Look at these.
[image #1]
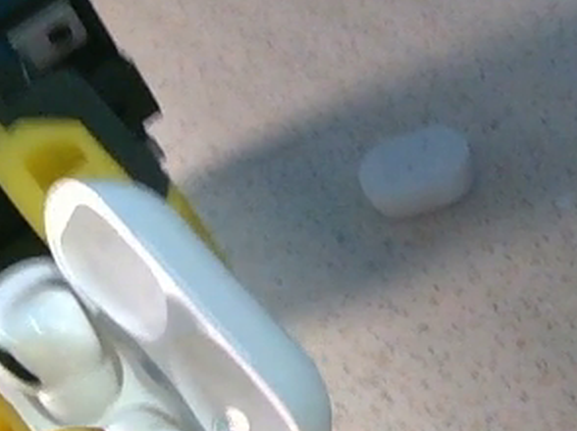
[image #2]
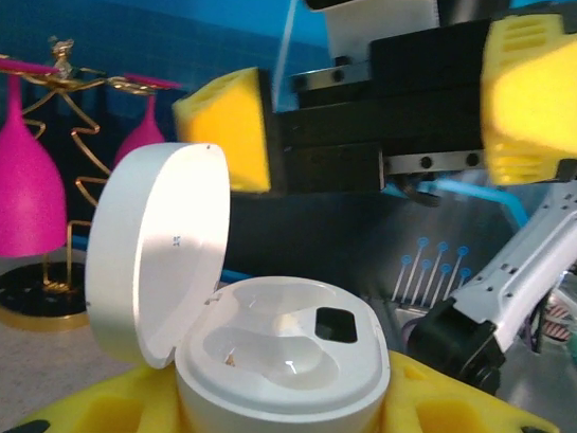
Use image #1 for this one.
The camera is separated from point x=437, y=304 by 14.6 inches.
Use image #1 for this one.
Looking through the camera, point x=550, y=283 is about 13.9 inches away.
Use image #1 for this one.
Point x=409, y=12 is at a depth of 19.5 inches.
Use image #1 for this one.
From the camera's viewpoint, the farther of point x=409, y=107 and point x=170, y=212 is point x=409, y=107.
